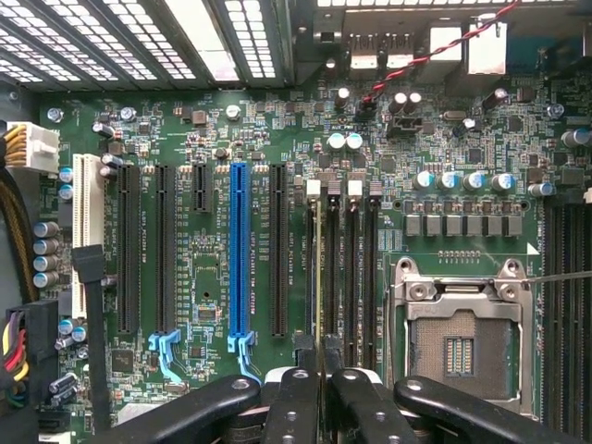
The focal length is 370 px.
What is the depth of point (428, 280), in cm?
18.9
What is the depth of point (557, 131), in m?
0.19
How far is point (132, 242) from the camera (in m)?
0.20
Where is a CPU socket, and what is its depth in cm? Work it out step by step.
Position in the image: (457, 342)
Edge pixels: (389, 334), (532, 337)
Size in pixels = sqrt((532 - 389)**2 + (337 - 334)**2) = 143 px
True size ~ 7.5 cm
Depth = focal length * true size / size in pixels = 370 * 7.5 / 143 = 19.4 cm
